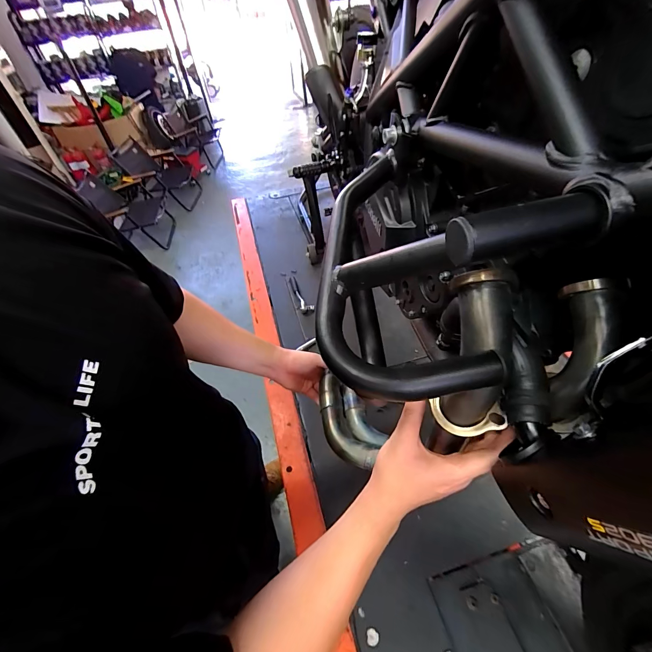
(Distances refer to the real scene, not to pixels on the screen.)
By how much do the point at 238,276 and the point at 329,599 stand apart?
2411mm

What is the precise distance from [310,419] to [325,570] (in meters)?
0.516

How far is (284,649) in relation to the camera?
302 mm

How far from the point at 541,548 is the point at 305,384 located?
0.544 metres

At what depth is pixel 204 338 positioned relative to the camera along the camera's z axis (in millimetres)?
577

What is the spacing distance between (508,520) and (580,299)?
56.7 cm

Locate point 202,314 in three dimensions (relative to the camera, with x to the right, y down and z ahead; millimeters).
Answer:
(-214, -20, 573)

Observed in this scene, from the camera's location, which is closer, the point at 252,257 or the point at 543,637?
the point at 543,637

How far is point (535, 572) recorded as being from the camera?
0.600 metres

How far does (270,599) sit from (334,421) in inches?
11.22

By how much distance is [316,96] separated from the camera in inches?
29.83

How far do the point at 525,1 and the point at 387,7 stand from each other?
497 millimetres

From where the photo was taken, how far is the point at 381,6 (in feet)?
1.880

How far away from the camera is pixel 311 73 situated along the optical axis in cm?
71.9

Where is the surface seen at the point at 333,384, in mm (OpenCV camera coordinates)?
(14, 112, 639)

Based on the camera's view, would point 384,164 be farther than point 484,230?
Yes

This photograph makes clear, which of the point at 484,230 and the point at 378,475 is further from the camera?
the point at 378,475

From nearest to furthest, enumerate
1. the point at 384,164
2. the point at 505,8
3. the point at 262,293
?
the point at 505,8 < the point at 384,164 < the point at 262,293

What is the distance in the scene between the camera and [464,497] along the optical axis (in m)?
0.701

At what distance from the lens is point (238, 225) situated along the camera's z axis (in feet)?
5.078

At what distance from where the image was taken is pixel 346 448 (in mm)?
555

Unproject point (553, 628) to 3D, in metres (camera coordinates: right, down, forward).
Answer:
(0.375, 0.498, 0.547)

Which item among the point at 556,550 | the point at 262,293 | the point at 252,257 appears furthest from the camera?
the point at 252,257
